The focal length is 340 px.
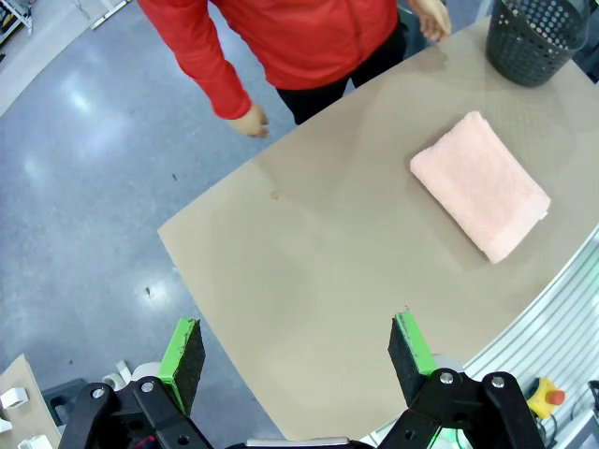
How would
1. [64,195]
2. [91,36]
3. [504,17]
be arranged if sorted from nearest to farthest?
[504,17]
[64,195]
[91,36]

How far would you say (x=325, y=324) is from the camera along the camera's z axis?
621 mm

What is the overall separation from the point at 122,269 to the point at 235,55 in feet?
4.702

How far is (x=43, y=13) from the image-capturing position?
1.829 metres

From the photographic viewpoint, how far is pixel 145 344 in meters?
1.569

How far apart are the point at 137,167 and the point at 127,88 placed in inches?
26.04

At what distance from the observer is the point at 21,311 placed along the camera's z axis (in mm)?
1732

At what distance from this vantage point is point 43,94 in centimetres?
215.6

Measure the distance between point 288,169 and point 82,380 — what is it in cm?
178.3

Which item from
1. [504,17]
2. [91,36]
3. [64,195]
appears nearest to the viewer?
[504,17]

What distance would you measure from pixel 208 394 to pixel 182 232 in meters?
1.167

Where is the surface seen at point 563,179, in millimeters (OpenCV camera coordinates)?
(613, -117, 610)

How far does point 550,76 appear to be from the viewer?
60.4 centimetres

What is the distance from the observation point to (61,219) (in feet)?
5.984

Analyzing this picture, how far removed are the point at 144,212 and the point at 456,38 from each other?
166.1 cm

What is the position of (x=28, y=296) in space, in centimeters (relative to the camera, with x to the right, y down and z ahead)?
(-182.7, 45.4, 174.5)

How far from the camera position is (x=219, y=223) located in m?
0.696

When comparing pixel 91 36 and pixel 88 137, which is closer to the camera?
pixel 88 137

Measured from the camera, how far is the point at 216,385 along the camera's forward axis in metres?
1.522

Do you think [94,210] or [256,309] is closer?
[256,309]

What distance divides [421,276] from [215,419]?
1382 millimetres

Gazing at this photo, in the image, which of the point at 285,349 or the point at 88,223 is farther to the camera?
the point at 88,223

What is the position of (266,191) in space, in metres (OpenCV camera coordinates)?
(-0.068, -0.080, 0.697)
